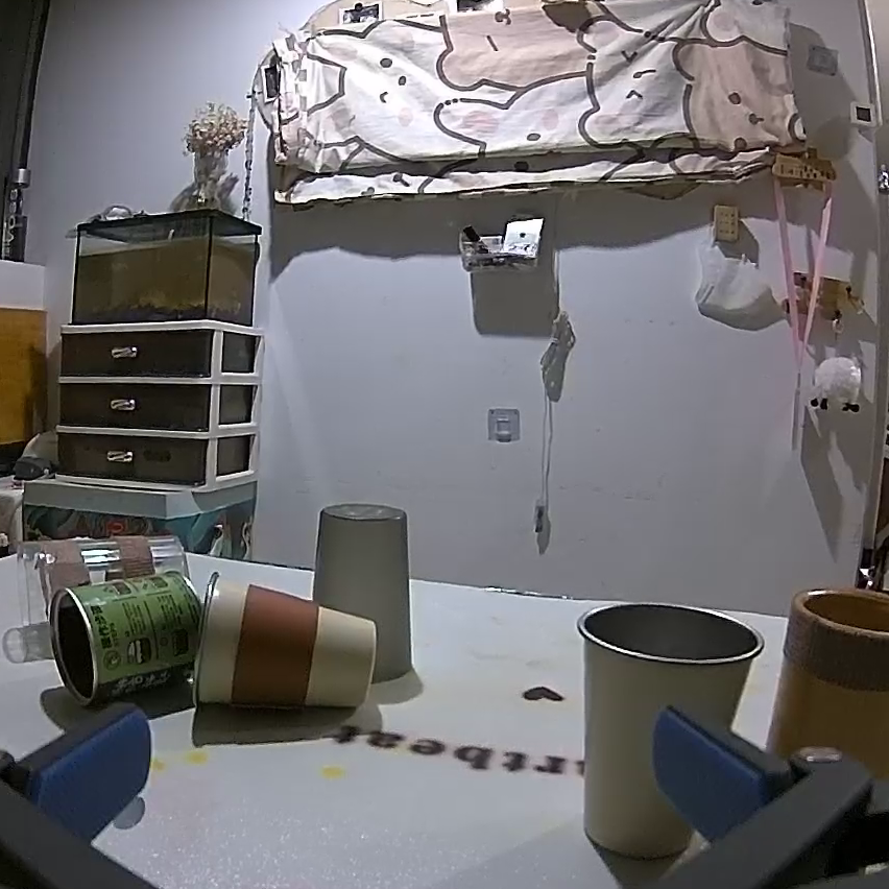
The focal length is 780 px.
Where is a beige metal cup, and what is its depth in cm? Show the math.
Position in the image: (272, 648)
Endpoints: (201, 638), (372, 665)
Apparent size = √((372 - 201)² + (665 - 638)²) = 173 px
True size ≈ 10.3 cm
Depth = focal length · true size / apparent size = 780 · 10.3 / 173 = 46.4 cm
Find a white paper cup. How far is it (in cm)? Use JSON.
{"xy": [626, 686], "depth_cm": 30.5}
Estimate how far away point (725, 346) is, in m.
1.216
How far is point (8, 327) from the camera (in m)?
1.469
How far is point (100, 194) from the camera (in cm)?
149.4
